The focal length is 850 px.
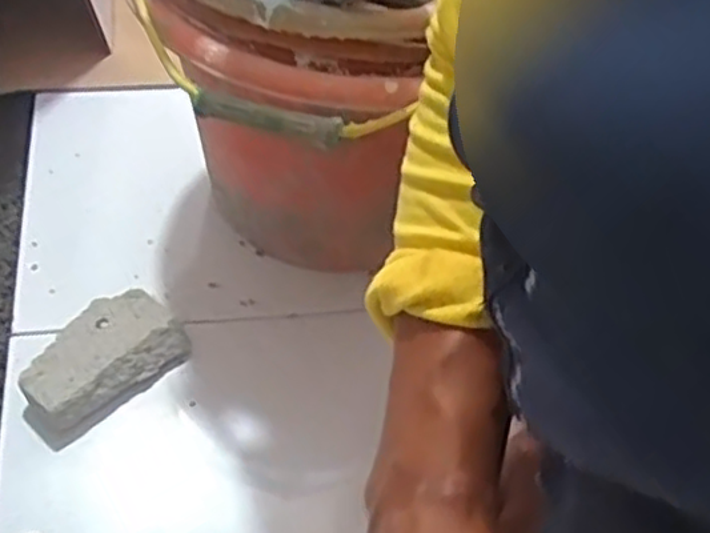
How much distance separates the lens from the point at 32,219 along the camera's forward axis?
609mm

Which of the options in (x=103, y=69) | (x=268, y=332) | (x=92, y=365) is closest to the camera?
(x=92, y=365)

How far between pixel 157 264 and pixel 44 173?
127 millimetres

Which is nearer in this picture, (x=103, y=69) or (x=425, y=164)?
(x=425, y=164)

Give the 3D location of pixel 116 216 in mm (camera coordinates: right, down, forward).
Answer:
(-181, -38, 636)

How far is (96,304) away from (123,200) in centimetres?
14.0

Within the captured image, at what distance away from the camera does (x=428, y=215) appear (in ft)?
1.21

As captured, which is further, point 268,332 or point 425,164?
point 268,332

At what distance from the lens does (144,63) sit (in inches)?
29.17

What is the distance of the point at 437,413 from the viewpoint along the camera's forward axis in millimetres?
330

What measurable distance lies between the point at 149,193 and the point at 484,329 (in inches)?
15.44

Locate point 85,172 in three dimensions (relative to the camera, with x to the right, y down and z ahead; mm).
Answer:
(-214, -75, 662)

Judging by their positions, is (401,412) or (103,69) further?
(103,69)

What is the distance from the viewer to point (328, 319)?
0.57 meters

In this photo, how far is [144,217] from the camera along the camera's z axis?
2.079ft

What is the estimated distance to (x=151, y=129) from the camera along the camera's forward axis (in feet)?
2.32

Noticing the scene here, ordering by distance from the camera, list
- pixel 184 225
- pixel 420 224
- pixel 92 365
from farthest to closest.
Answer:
pixel 184 225
pixel 92 365
pixel 420 224

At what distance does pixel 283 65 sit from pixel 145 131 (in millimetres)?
292

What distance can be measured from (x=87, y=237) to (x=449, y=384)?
1.227ft

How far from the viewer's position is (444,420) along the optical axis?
1.073ft

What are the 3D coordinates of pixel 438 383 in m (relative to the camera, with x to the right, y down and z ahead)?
(0.033, 0.046, 0.335)

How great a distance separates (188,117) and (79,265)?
18.8 centimetres

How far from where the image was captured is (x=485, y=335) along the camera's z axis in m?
0.34
